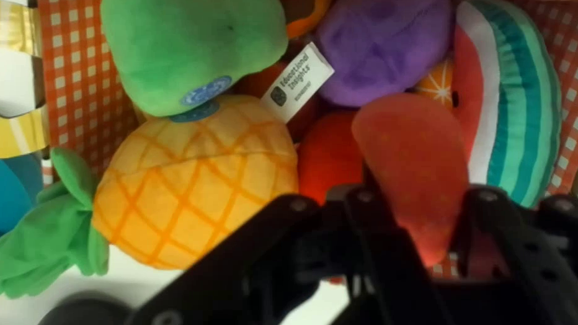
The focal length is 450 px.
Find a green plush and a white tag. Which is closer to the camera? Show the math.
Green plush: pixel (195, 27), depth ≈ 19.0 cm
White tag: pixel (307, 72), depth ≈ 24.0 cm
Compare the depths: 19.0 < 24.0
Answer: green plush
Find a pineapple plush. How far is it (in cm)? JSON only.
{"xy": [203, 165], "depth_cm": 20.1}
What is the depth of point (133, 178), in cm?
20.2
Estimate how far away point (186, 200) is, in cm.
19.8
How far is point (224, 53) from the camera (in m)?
0.199
